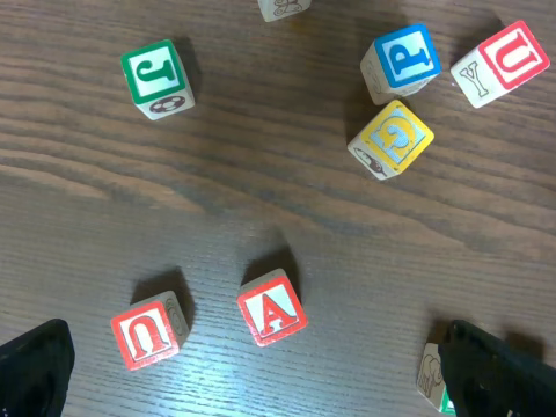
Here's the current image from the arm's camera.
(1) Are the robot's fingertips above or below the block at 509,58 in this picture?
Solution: In the picture, the robot's fingertips are below the block at 509,58.
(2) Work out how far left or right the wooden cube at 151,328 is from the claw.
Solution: Looks like 2.1 in left.
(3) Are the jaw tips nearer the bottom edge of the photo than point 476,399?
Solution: No.
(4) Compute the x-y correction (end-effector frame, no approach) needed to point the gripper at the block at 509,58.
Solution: 5.5 in right and 2.2 in up to line up with the block at 509,58.
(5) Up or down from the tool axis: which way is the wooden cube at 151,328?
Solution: For pointing at the wooden cube at 151,328, the required vertical shift in the end effector's frame is down.
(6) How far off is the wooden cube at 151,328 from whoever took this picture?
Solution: The wooden cube at 151,328 sits about 7.8 in away.
